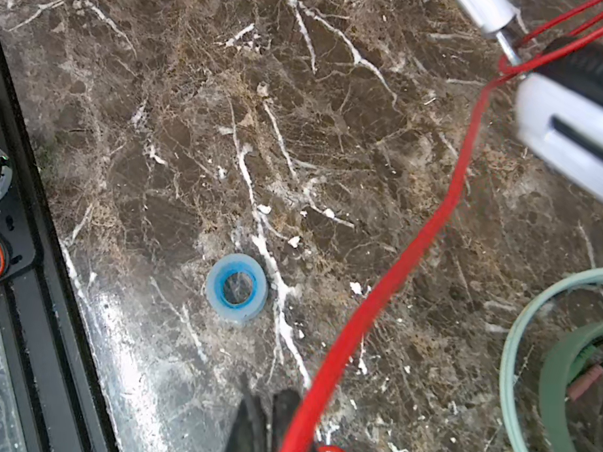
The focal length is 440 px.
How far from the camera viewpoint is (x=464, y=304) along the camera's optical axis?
375mm

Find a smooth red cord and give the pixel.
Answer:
(404,272)

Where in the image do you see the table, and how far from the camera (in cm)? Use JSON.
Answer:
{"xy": [174, 63], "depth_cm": 44.1}

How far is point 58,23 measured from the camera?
0.46 meters

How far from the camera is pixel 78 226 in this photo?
0.40 m

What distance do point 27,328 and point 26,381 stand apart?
3.9 centimetres

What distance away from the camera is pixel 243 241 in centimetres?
39.0

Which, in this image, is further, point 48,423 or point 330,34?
point 330,34

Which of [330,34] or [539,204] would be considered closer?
[539,204]

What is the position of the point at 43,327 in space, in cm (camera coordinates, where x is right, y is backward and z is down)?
(-22.1, -37.3, 7.9)

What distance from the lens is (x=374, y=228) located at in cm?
39.2

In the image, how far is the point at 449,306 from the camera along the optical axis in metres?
0.38

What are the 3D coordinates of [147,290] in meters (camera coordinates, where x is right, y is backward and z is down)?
(-0.133, -0.381, 0.050)

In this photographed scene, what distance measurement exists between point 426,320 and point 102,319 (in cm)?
26.8

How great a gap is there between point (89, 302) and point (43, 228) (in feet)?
0.27

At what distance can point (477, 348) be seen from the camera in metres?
0.37

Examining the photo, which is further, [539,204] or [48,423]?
[539,204]

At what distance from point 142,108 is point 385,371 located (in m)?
0.32

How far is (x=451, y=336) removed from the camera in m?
0.37
